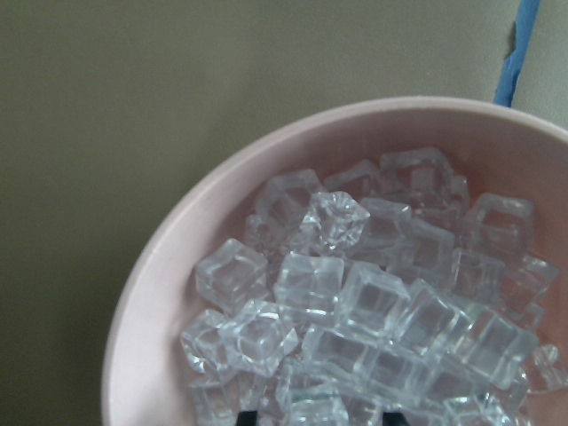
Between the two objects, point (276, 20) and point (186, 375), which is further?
point (276, 20)

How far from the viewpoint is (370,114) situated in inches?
4.88

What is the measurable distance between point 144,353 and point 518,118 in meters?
0.148

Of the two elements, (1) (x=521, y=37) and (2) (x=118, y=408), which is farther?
(1) (x=521, y=37)

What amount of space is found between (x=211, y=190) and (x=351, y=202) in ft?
0.205

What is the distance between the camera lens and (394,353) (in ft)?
0.539

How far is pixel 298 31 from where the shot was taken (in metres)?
0.213

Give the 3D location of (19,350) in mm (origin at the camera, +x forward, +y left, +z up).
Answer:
(231, 151, -78)

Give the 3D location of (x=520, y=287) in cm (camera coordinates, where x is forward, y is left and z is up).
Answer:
(18.1, -10.4, -3.4)

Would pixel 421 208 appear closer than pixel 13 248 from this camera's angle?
Yes

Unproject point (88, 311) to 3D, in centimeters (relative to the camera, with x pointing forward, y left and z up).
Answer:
(22.9, 11.0, -5.6)

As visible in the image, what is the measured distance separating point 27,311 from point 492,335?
235 millimetres

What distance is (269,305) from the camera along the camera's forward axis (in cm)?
17.2

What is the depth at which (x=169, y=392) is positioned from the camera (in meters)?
0.174

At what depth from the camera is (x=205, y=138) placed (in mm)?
219

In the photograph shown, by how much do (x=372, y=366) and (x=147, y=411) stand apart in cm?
8.9

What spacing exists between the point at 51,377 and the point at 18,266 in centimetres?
6.6

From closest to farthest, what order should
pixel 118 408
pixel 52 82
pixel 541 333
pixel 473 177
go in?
1. pixel 118 408
2. pixel 473 177
3. pixel 541 333
4. pixel 52 82

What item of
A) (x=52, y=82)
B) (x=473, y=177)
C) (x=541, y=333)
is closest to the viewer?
(x=473, y=177)

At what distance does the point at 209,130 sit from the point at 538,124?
15.2 cm

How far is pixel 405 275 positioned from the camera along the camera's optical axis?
171 mm

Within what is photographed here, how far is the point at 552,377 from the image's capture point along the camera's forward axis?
185mm

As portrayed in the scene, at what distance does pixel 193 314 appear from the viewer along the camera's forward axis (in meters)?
0.184
